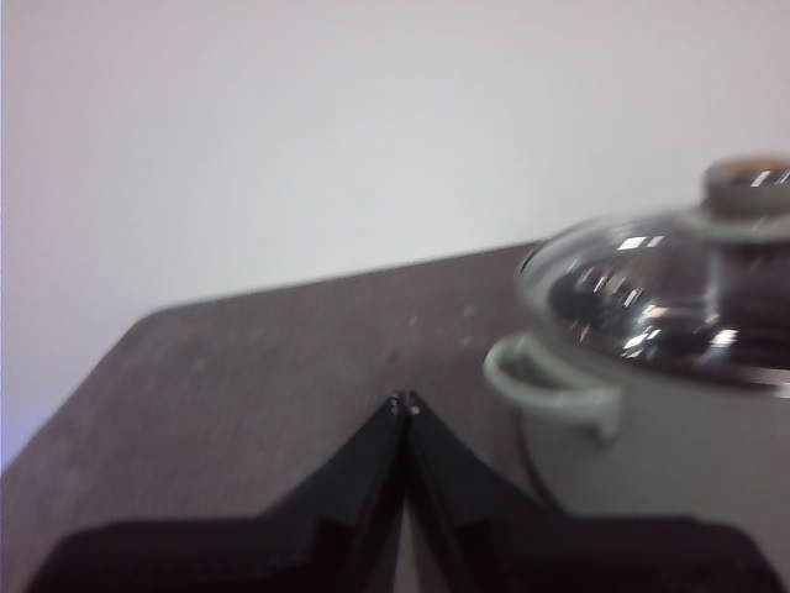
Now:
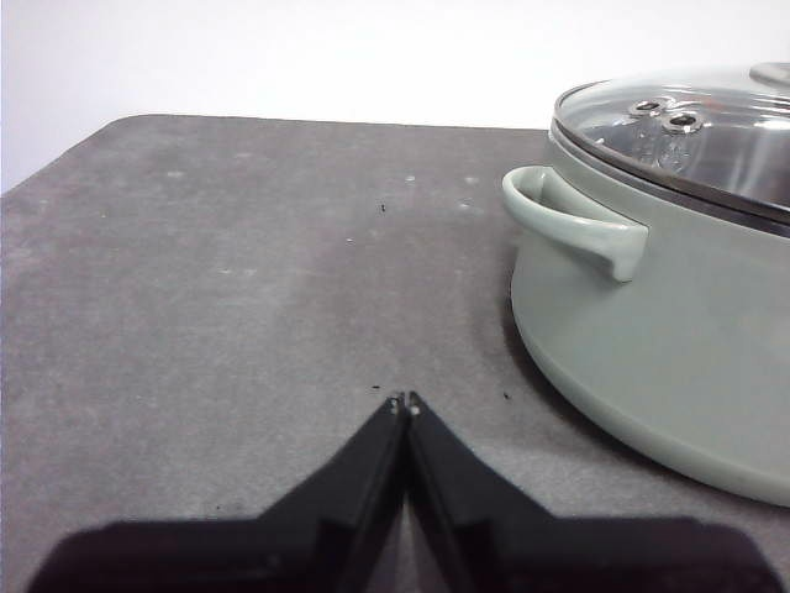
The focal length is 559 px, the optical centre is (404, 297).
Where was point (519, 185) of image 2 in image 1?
[500, 361]
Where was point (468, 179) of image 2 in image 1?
[467, 311]
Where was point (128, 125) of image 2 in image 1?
[151, 323]
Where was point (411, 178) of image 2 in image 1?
[414, 321]
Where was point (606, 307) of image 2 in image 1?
[606, 460]
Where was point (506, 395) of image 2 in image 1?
hidden
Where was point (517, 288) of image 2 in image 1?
[528, 436]
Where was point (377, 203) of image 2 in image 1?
[386, 354]
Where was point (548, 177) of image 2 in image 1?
[526, 344]
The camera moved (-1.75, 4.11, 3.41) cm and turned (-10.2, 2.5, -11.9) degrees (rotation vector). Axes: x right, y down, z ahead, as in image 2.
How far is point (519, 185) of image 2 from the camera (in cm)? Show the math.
Same point in image 1: (500, 361)
Lens distortion: small
With the camera's turn undone = (500, 361) rotated by (10.2, -2.5, 11.9) degrees = (470, 277)
Disparity in y = 277 - 185 = 92 px
Pixels from centre = 277 - 297 = -20 px
Depth = (focal length · move down - pixels from centre · move ahead) / disparity = (559 · 4.11 - (-20) · 3.41) / 92 = (2297.49 - (-68.2)) / 92 = 2365.69 / 92 = 25.7 cm
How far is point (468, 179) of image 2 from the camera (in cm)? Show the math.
Same point in image 1: (467, 311)
Lens distortion: small
With the camera's turn undone = (467, 311) rotated by (10.2, -2.5, 11.9) degrees = (449, 222)
Disparity in y = 222 - 179 = 43 px
Pixels from centre = 222 - 297 = -75 px
Depth = (focal length · move down - pixels from centre · move ahead) / disparity = (559 · 4.11 - (-75) · 3.41) / 43 = (2297.49 - (-255.75)) / 43 = 2553.24 / 43 = 59.4 cm
